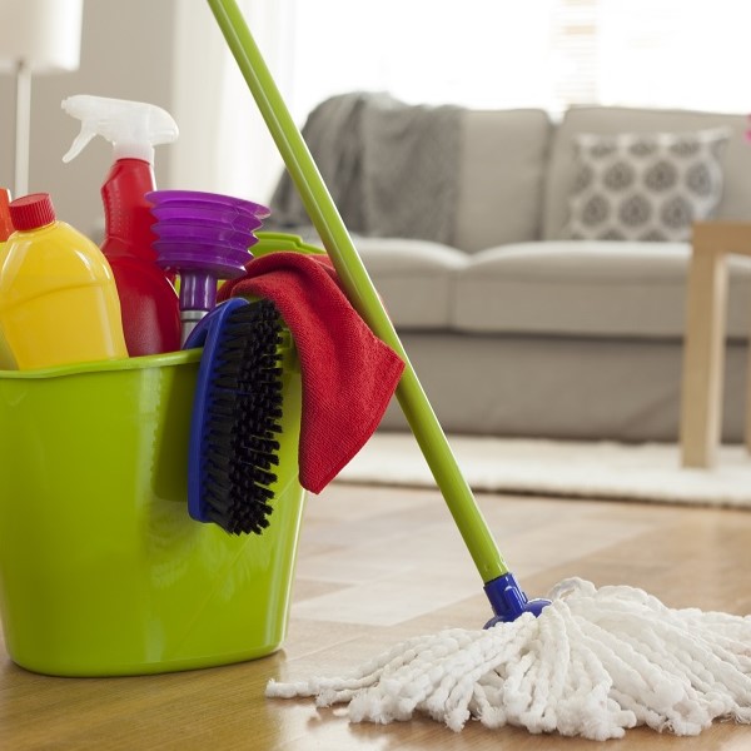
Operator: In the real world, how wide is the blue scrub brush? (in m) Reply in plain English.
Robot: In reality, the blue scrub brush is 0.07 m wide.
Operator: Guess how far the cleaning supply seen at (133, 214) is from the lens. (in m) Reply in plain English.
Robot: The photo places the cleaning supply seen at (133, 214) at a depth of 2.03 m.
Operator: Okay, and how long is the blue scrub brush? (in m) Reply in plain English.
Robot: The object referred to as the blue scrub brush is roughly 0.20 m long.
